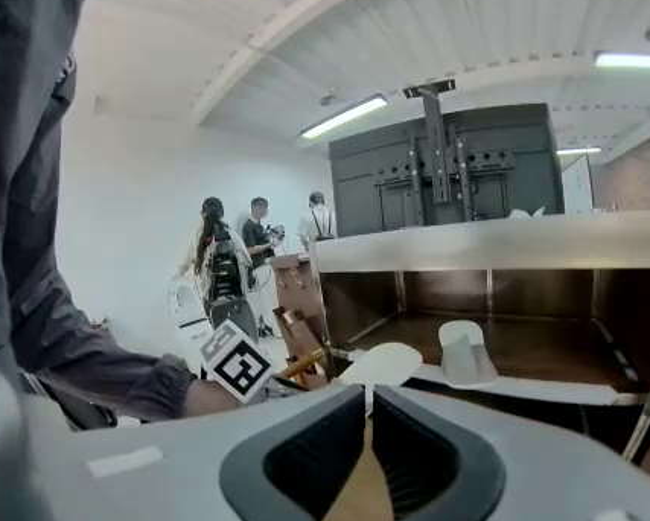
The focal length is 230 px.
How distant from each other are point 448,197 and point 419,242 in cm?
69.3

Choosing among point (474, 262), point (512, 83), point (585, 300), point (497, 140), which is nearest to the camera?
point (474, 262)

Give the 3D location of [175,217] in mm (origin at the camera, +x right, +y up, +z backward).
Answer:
(-1585, 456, -2301)

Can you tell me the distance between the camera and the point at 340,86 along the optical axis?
2.375m

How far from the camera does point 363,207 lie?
48.59 inches

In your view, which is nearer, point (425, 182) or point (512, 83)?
point (425, 182)

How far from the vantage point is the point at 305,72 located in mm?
2099

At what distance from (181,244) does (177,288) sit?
1.517 feet

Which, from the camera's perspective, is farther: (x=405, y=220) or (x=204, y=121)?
(x=204, y=121)

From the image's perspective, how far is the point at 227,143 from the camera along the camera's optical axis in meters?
2.753

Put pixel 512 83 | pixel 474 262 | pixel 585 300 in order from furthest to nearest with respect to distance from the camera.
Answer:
1. pixel 512 83
2. pixel 585 300
3. pixel 474 262

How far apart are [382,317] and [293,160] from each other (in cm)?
322.2

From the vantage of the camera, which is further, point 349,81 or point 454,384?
point 349,81

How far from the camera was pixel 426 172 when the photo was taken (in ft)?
3.130

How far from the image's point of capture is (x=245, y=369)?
0.271 meters

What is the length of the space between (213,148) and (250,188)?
2.177 ft

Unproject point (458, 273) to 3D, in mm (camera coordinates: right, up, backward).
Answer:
(481, -45, -737)

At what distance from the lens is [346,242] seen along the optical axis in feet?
1.719

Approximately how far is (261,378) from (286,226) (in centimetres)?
311.8

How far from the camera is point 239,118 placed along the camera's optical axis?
274.4 cm

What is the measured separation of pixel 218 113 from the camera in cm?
255.7

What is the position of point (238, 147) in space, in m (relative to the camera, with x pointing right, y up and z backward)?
(-1.167, 1.466, -2.857)

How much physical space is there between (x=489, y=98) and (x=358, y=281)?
11.329 feet
